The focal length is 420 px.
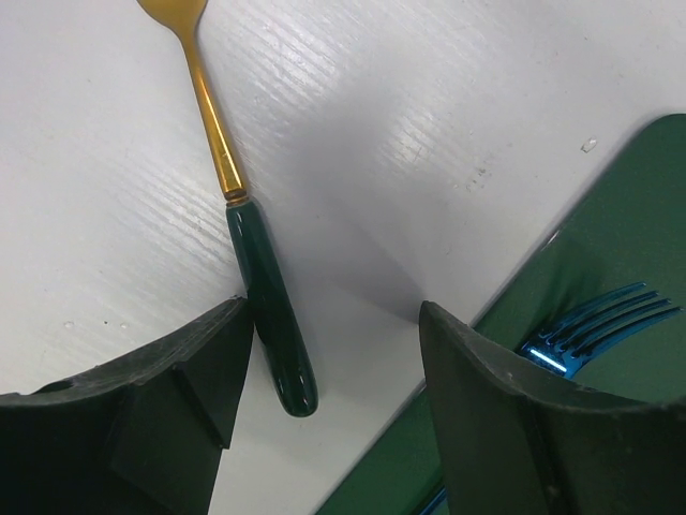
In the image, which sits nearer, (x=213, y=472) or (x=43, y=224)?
(x=213, y=472)

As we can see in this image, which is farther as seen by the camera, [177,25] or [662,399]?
[662,399]

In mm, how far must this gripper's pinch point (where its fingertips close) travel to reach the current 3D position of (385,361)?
29

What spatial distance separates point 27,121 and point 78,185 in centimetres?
2.3

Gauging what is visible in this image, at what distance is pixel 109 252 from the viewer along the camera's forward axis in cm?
14.4

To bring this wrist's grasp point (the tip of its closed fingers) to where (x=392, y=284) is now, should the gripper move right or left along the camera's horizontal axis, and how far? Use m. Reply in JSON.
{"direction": "right", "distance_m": 0.020}

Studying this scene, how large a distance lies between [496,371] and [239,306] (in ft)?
0.265

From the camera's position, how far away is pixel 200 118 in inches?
5.15

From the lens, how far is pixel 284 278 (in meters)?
0.147

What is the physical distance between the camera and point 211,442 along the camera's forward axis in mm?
106

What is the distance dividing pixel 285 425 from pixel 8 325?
0.109 metres

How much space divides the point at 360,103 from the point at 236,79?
0.127 ft

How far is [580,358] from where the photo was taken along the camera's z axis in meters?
0.152

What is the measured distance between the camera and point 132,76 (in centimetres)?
12.7

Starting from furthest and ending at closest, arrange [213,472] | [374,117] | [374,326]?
[374,326] > [374,117] > [213,472]

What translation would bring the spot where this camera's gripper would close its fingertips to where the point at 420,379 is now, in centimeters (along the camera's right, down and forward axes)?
(3.2, 2.8, 0.9)

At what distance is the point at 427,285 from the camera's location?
0.484ft

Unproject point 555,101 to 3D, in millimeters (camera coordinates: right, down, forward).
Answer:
(65, -50, 129)

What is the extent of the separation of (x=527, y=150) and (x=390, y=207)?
47mm

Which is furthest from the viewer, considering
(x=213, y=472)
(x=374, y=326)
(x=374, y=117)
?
(x=374, y=326)

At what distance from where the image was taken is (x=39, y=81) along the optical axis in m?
0.128

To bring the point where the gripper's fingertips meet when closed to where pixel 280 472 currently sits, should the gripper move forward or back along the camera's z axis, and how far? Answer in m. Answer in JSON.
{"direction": "forward", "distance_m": 0.023}

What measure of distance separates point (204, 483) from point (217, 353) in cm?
3.1

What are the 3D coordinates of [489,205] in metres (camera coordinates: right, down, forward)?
(0.047, -0.019, 0.139)

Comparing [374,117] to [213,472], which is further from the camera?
[374,117]

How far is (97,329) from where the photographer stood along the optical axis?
15.3cm

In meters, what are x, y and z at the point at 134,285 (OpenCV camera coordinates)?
(-0.076, 0.009, 0.148)
